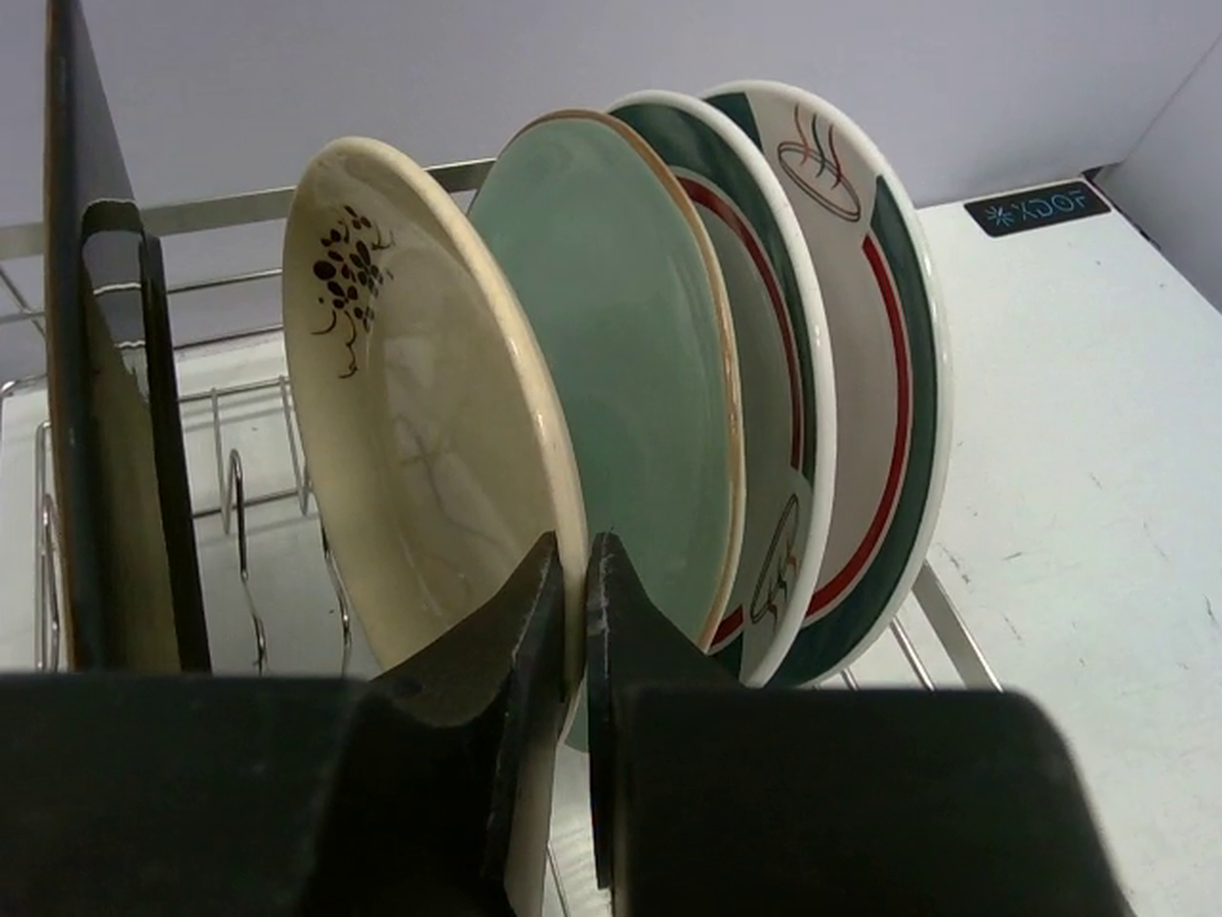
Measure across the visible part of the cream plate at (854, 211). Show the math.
Real size: about 14.5 cm
Opposite edges: (811, 95), (875, 636)
Size in pixels = sqrt((875 - 811)^2 + (636 - 95)^2) = 545 px
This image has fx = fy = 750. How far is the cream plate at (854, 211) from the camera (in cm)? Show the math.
Distance = focal length * real size / size in pixels = 750 * 14.5 / 545 = 20.0 cm
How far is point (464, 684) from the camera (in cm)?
7.6
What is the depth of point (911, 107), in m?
0.43
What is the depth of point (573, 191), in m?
0.22
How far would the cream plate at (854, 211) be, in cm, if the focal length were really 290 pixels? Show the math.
Distance = focal length * real size / size in pixels = 290 * 14.5 / 545 = 7.7 cm
